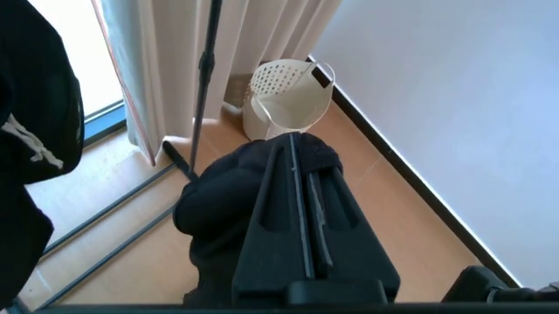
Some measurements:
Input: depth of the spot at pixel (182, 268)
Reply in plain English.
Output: 1175 mm, roughly.
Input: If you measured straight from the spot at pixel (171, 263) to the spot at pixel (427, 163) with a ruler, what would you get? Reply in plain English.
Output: It's about 1411 mm.
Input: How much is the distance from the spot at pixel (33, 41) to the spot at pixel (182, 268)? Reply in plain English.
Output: It comes to 961 mm.
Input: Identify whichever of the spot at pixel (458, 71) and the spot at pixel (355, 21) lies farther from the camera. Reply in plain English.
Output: the spot at pixel (355, 21)
